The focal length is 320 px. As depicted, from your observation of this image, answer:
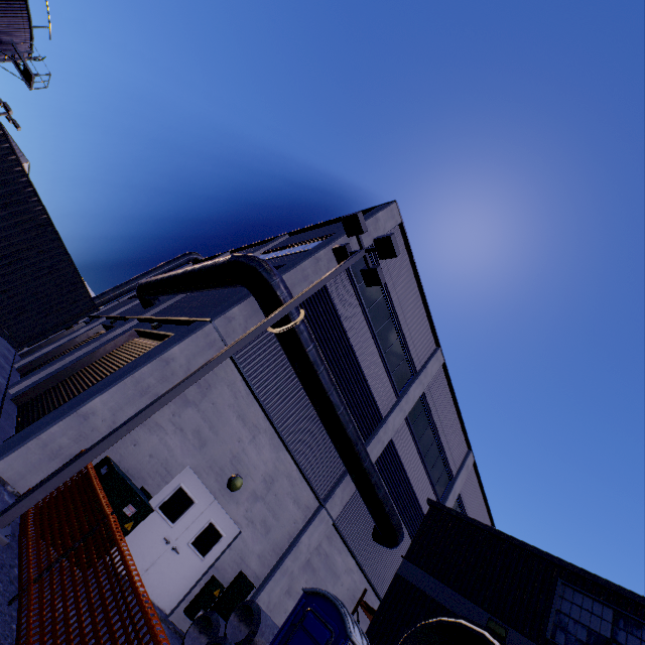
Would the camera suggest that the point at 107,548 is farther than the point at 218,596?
No

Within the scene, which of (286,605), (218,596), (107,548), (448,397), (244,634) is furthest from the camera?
(448,397)

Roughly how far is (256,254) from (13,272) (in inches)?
462

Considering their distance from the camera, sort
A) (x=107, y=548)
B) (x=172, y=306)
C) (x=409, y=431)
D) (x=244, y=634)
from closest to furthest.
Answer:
(x=107, y=548)
(x=244, y=634)
(x=172, y=306)
(x=409, y=431)

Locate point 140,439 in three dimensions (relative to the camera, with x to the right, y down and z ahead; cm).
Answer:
(-444, 286, 787)

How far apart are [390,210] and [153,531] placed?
13914 mm

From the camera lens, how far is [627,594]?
8023mm

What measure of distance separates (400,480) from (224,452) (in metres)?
9.81

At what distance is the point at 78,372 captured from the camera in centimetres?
1227

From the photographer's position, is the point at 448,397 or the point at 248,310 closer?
the point at 248,310

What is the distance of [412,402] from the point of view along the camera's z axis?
15.7 m

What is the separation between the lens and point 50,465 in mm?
6574

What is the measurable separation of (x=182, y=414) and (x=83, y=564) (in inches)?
182

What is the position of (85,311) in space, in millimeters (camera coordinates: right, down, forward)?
(-7819, -349, 10625)

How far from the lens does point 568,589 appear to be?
28.6 ft

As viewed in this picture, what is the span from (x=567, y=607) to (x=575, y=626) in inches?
15.2

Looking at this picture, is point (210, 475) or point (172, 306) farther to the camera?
point (172, 306)

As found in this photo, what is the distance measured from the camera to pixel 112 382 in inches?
294

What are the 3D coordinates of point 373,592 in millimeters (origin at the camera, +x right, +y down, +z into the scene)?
(2249, 11912, 14250)

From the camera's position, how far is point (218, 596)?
912 cm

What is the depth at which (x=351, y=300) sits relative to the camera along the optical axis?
12875 mm

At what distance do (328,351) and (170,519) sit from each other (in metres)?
6.88

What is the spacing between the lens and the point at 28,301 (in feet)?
29.1
